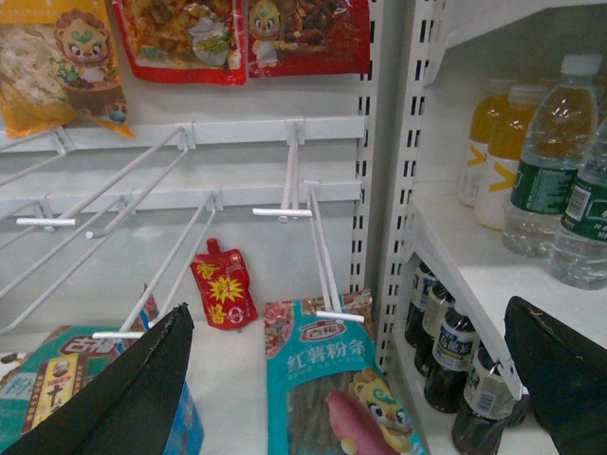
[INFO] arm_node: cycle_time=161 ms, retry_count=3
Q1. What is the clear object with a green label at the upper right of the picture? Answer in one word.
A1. Bottle

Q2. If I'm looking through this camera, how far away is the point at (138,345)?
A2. From the viewpoint of this photo, the point at (138,345) is 3.2 inches away.

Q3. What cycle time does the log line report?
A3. The log line reports a cycle time of 161 ms.

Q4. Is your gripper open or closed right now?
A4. It is open.

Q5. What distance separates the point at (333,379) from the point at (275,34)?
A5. In the real scene, the point at (333,379) and the point at (275,34) are separated by 18.1 inches, point to point.

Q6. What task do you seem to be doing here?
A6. You seem to be picking or restocking packaged items on store shelves.

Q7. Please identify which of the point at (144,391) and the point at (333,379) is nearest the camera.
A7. Comparing the point at (144,391) and the point at (333,379), the smaller distance from the camera belongs to the point at (144,391).

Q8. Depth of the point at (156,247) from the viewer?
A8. The estimated depth of the point at (156,247) from the camera is 25.0 inches.

